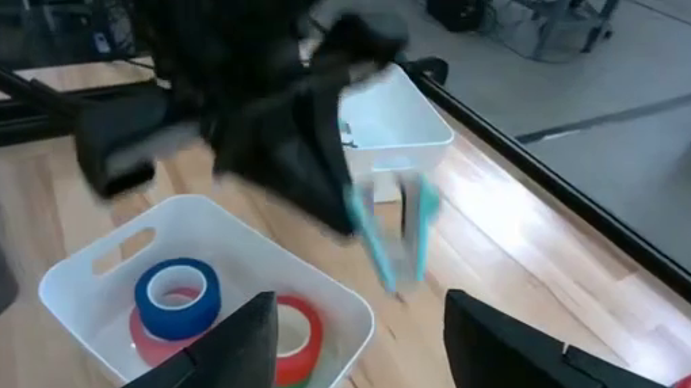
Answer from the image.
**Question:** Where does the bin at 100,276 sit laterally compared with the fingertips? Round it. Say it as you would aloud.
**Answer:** left by eighteen centimetres

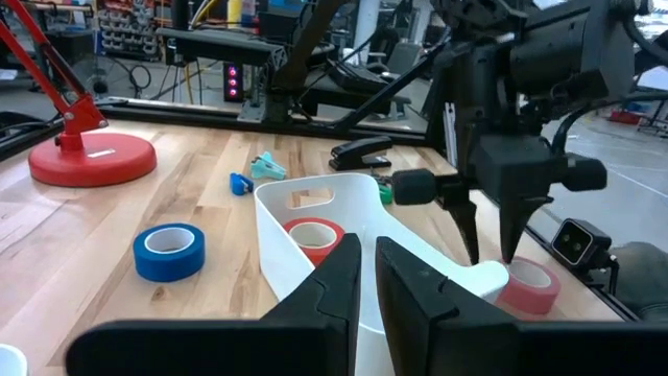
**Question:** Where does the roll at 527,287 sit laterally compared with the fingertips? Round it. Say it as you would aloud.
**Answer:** right by seventeen centimetres

